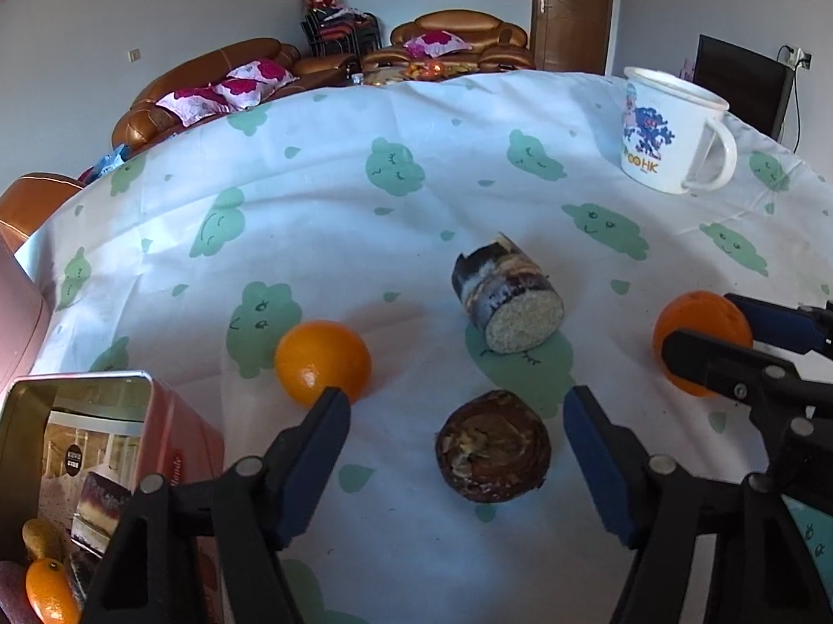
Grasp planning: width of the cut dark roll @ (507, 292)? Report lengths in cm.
Approximately 3.7 cm.

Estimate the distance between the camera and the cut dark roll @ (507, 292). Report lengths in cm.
14.1 cm from the camera.

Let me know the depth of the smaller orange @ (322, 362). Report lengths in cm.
Depth: 12.5 cm.

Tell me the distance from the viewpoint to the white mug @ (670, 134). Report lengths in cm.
That's 23.5 cm.

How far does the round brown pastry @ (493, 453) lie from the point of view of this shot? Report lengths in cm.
I'd say 10.3 cm.

